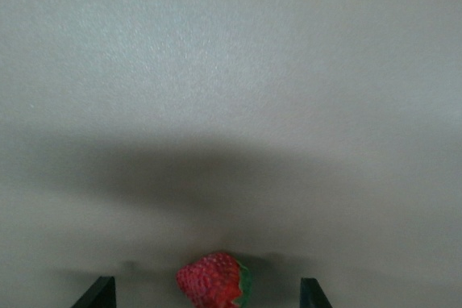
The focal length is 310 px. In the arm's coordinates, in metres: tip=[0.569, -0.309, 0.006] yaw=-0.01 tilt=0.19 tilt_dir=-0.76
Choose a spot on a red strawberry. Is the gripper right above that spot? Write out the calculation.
Red strawberry: at (215, 281)
Spot straight below the gripper: (208, 284)
Offset right in the picture ≈ 0.003 m
Offset up in the picture ≈ 0.011 m
Picture right, in the arm's axes = (cos(yaw), sin(yaw)) = (cos(-0.01), sin(-0.01)) = (1.000, -0.010)
Picture up, in the arm's axes = (-sin(yaw), cos(yaw)) = (0.010, 1.000)
Move = offset right × picture right + offset up × picture up = 0.003 × (1.000, -0.010) + 0.011 × (0.010, 1.000) = (0.003, 0.011) m
New position = tip + move = (0.569, -0.309) + (0.003, 0.011) = (0.572, -0.298) m
Distance to move = √(0.003² + 0.011²) = 0.011 m
Lined up (within 0.02 m)? 0.011 < 0.02, so yes
